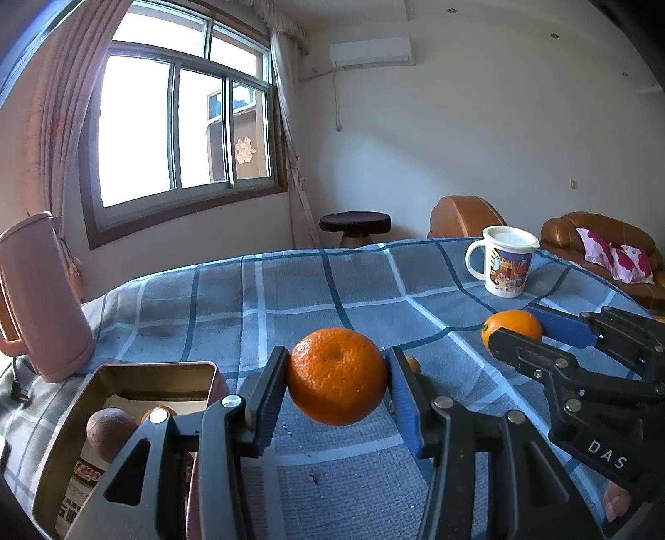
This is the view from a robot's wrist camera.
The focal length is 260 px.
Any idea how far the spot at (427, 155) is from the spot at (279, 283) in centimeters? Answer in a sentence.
The real-world distance between the spot at (427, 155) and the spot at (279, 283) is approximately 229.5 cm.
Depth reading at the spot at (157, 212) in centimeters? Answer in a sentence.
The spot at (157, 212) lies at roughly 101.2 cm from the camera.
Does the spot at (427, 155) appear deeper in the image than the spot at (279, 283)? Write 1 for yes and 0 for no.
1
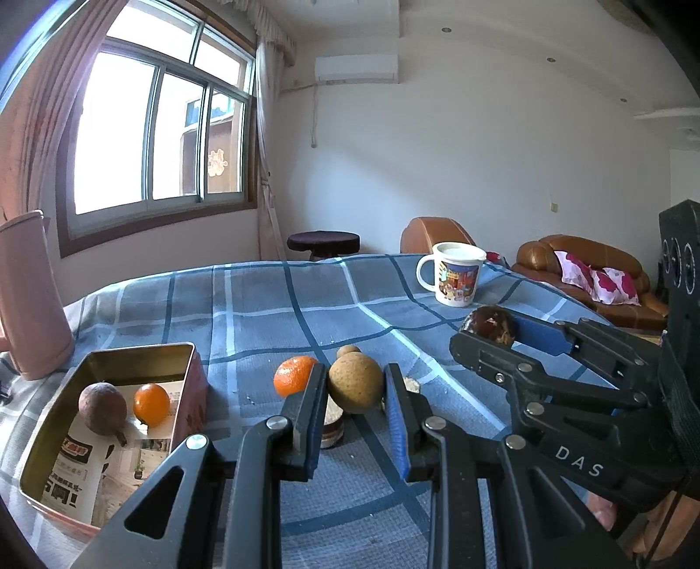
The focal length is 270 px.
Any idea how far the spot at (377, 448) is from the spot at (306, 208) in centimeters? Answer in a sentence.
The real-world distance between the spot at (377, 448) and the spot at (306, 208) is approximately 260.8 cm.
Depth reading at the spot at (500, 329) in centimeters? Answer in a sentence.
The spot at (500, 329) lies at roughly 13.3 cm from the camera.
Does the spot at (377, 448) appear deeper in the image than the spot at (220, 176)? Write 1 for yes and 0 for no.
0
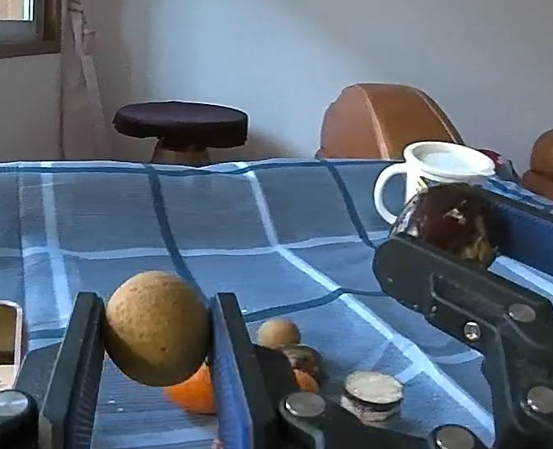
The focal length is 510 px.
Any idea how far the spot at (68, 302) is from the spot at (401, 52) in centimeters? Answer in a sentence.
The real-world distance between the spot at (68, 302) and the spot at (401, 52) is approximately 245.7 cm.
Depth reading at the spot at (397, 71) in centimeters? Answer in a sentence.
The spot at (397, 71) lies at roughly 249.2 cm from the camera.
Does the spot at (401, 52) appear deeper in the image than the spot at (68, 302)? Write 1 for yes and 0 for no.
1
